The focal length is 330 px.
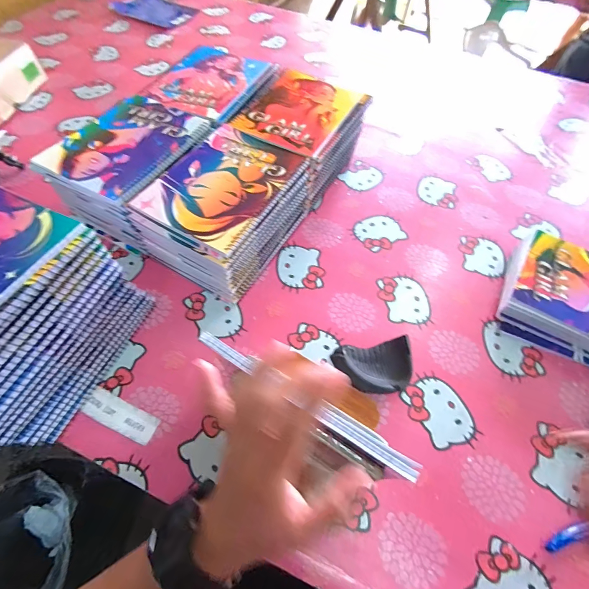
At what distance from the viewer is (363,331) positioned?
1.494ft

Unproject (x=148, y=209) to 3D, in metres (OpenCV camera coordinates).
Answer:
(-0.179, -0.105, 0.400)

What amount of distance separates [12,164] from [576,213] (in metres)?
1.018

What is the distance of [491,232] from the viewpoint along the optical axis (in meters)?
0.561

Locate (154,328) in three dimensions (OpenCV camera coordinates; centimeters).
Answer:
(-19.1, 4.6, 44.4)

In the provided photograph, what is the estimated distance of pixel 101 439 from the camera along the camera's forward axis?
37.1cm

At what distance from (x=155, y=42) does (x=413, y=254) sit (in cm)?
89.1

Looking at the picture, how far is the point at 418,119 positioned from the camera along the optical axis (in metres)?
0.751

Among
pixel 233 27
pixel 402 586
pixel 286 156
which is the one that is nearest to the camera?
pixel 402 586

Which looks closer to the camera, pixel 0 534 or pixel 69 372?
pixel 69 372

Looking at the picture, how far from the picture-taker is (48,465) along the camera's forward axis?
81.6 centimetres

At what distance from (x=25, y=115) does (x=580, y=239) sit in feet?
3.610

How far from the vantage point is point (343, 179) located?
61.7cm

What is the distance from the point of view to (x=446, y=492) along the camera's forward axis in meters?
0.359

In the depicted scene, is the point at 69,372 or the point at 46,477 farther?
the point at 46,477

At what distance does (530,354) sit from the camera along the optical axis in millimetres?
446

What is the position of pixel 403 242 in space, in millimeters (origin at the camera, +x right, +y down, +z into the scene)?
(180, -86, 540)

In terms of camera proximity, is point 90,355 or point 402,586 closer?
point 402,586

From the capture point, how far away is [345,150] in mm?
556

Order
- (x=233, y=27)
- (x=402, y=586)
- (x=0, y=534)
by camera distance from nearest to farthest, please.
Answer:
1. (x=402, y=586)
2. (x=0, y=534)
3. (x=233, y=27)

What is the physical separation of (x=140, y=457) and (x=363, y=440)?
26.6cm

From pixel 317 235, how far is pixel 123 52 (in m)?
0.769

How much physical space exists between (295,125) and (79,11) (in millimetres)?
957
